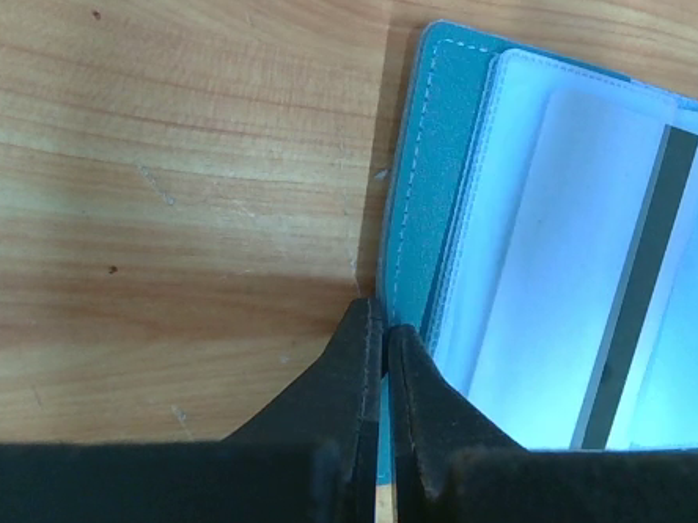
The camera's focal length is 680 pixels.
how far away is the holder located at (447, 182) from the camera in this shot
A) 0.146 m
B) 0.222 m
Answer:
A
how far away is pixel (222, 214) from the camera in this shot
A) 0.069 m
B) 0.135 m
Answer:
B
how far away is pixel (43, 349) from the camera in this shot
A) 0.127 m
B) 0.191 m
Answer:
A
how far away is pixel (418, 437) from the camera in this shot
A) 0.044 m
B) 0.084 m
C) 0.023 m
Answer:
B
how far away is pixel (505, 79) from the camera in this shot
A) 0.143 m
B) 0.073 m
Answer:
A
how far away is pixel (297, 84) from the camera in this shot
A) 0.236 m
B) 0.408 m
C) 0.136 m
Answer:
C
